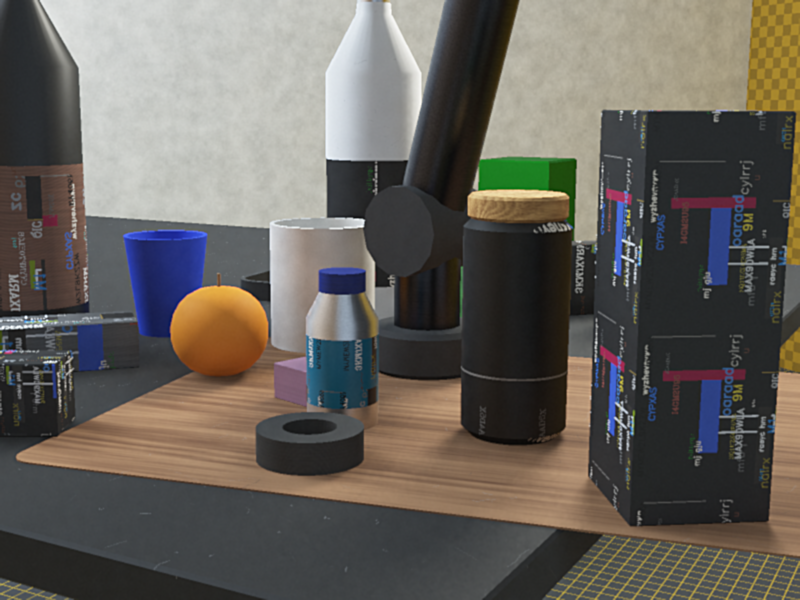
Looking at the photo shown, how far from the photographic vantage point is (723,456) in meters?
0.538

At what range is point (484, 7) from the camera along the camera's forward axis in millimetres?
764

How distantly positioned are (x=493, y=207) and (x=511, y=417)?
126mm

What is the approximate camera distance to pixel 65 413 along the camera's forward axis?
69.4cm

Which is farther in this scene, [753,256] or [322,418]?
[322,418]

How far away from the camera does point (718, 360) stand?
52.9 centimetres

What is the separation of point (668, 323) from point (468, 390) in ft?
0.588

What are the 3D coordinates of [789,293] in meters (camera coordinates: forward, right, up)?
(1.229, 0.434, 0.007)

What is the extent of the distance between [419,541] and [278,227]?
439 millimetres

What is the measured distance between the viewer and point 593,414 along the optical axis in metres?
0.598

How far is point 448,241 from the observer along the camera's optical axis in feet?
2.669

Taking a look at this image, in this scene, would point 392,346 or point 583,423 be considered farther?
point 392,346

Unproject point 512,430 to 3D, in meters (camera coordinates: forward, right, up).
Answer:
(0.660, 0.067, -0.078)

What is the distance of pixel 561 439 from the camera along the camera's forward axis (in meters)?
0.681

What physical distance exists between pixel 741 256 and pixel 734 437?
0.292ft

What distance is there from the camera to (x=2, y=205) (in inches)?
34.19
